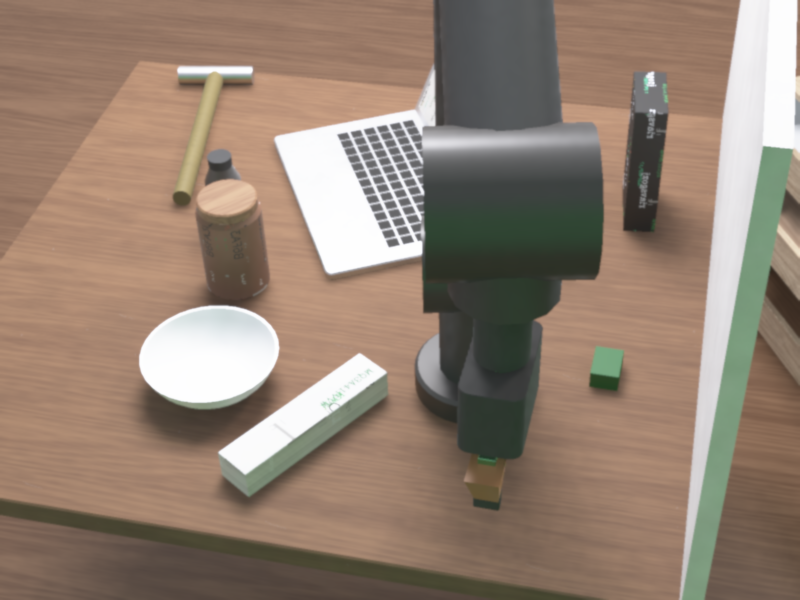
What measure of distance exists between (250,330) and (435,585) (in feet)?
1.279

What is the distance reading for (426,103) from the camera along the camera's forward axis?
6.161 ft

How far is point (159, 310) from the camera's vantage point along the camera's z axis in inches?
63.94

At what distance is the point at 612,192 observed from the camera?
5.809 ft

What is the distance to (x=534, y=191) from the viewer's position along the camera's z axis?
0.812 meters

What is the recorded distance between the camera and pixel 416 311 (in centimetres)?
160.8

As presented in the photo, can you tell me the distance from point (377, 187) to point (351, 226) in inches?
3.41

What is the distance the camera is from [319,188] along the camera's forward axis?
1.778m

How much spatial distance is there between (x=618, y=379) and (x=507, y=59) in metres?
0.698

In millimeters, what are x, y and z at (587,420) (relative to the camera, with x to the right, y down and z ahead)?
(205, 132, 1466)

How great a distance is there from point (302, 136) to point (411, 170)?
0.573 ft

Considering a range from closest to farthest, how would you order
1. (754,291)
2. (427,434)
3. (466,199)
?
(466,199) < (754,291) < (427,434)

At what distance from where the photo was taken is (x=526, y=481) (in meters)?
1.404

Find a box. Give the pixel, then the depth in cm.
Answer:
[645,150], 162.4 cm

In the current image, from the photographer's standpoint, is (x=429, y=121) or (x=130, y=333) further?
(x=429, y=121)

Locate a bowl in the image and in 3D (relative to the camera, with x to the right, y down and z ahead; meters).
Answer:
(209, 356), at (-0.221, 0.066, 1.554)

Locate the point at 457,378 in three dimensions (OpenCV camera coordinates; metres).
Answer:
(0.063, 0.085, 1.459)

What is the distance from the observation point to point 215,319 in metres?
1.560

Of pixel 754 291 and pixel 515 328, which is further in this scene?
pixel 754 291
